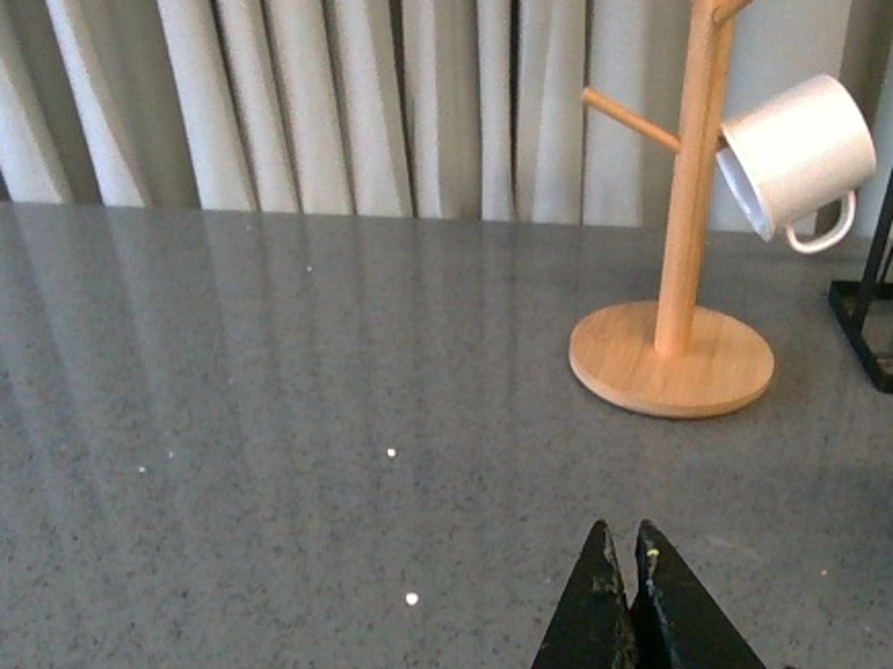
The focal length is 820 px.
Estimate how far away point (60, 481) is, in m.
0.407
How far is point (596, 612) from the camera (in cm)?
7.9
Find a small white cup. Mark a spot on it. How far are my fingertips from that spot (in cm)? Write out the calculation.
Where the fingertips would meet: at (606, 533), depth ≈ 10.2 cm
Small white cup: at (801, 154), depth ≈ 43.0 cm
Forward = object depth − fingertip depth = 43.0 − 10.2 = 32.8 cm
Right of the fingertips ≈ 13.2 cm
Down from the fingertips ≈ -13.0 cm
Straight-line distance = √(forward² + right² + down²) = √(32.8² + 13.2² + (-13.0)²) = 37.7 cm
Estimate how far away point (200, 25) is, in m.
0.638
